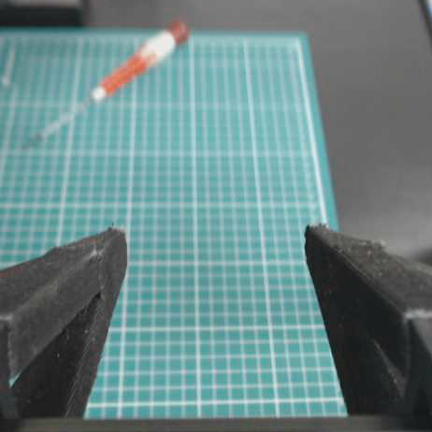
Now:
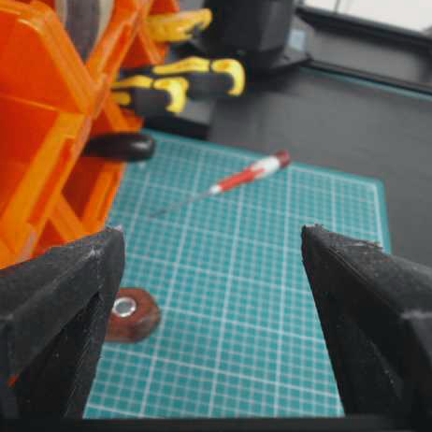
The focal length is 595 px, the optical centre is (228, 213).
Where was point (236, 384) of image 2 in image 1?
[149, 342]
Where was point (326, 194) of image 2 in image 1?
[239, 67]
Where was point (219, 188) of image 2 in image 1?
[105, 90]
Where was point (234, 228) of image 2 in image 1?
[129, 140]
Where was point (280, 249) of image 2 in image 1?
[187, 155]
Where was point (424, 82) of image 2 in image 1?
out of view
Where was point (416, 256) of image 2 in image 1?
[354, 126]
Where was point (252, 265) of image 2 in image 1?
[155, 184]
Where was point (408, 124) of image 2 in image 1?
out of view
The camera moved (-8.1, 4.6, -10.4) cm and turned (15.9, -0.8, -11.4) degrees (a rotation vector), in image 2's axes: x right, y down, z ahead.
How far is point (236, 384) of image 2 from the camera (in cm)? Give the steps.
In image 1: (149, 342)
Lens distortion: small
Without the rotation = (149, 342) rotated by (-15.9, 0.8, 11.4) degrees = (106, 509)
Parallax in x = 106 − 236 = -130 px
Pixels from centre = 106 − 228 = -122 px
Depth = (focal length × move right − pixels from centre × move ahead) / parallax = (595 × (-8.1) − (-122) × (-10.4)) / (-130) = (-4819.5 − 1268.8) / (-130) = -6088.3 / (-130) = 46.8 cm
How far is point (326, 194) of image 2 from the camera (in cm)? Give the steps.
In image 1: (239, 67)
Lens distortion: small
Without the rotation = (239, 67) rotated by (-15.9, 0.8, 11.4) degrees = (259, 240)
Parallax in x = 259 − 326 = -67 px
Pixels from centre = 259 − 228 = 31 px
Depth = (focal length × move right − pixels from centre × move ahead) / parallax = (595 × (-8.1) − 31 × (-10.4)) / (-67) = (-4819.5 − (-322.4)) / (-67) = -4497.1 / (-67) = 67.1 cm
